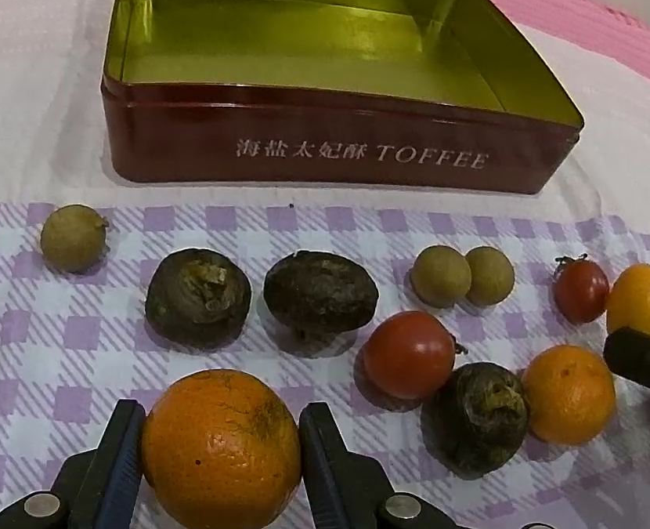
<question>Can you tell me which is farther away, the point at (158, 424) or the small orange at (568, 405)?</question>
<answer>The small orange at (568, 405).</answer>
<question>Can you tell me which is farther away, the open red TOFFEE tin at (336, 154) or the point at (222, 93)?</question>
<answer>The open red TOFFEE tin at (336, 154).</answer>
<question>Can you tell me which is farther away, the dark orange tangerine at (222, 452) or the point at (204, 346)?</question>
<answer>The point at (204, 346).</answer>
<question>Can you tell me which is farther away, the point at (187, 255) or the point at (484, 313)?</question>
<answer>The point at (484, 313).</answer>
